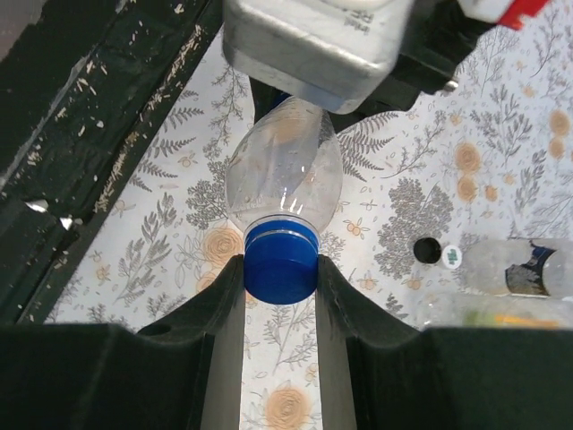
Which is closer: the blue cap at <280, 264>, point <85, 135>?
the blue cap at <280, 264>
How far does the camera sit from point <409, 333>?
roughly 7.1 centimeters
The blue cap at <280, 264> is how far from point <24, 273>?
roughly 28.4 centimeters
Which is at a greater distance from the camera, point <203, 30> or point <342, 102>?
point <203, 30>
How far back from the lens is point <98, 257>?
roughly 31.5 centimeters
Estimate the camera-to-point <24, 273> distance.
roughly 30.1 centimeters
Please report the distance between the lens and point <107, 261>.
roughly 31.7 centimeters
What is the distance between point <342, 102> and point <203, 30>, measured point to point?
roughly 35.2 centimeters
